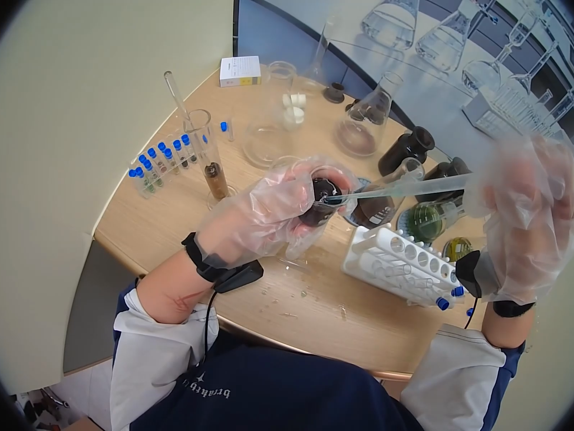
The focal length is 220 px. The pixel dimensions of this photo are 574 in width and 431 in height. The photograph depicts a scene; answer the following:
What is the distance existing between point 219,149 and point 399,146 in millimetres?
338

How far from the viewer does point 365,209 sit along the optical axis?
35.8cm

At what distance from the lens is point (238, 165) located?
38.3 centimetres

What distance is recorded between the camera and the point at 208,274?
24.2 cm

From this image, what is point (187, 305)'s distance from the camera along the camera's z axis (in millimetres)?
257

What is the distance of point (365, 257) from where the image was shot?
0.286 m

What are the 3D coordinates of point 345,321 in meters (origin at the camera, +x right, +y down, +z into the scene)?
(0.094, 0.174, 0.325)

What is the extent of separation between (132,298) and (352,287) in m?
0.349

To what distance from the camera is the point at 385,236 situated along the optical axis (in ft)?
0.866

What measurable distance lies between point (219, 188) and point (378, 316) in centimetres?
33.2

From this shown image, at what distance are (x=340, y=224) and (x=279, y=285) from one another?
147mm

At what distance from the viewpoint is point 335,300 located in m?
0.335

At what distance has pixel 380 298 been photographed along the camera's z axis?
0.348 meters

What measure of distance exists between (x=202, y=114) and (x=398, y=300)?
0.539 m

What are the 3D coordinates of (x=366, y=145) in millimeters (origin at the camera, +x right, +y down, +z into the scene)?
(166, -147, 424)

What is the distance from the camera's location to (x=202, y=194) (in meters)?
0.357

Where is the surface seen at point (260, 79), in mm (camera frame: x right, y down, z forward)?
(-64, -316, 441)
